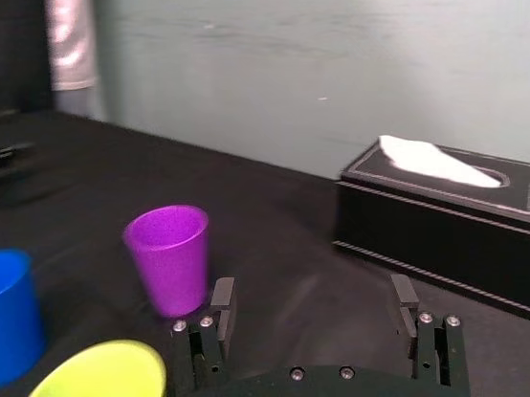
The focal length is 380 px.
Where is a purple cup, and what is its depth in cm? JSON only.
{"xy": [168, 257], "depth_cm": 29.3}
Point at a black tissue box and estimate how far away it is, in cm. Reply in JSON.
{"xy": [457, 225], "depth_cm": 32.7}
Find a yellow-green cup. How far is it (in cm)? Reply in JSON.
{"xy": [104, 370], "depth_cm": 20.6}
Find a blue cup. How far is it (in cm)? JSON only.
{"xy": [3, 316], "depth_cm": 25.2}
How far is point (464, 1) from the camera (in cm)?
61.5
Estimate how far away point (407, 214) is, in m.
0.351
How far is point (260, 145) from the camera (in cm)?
97.1
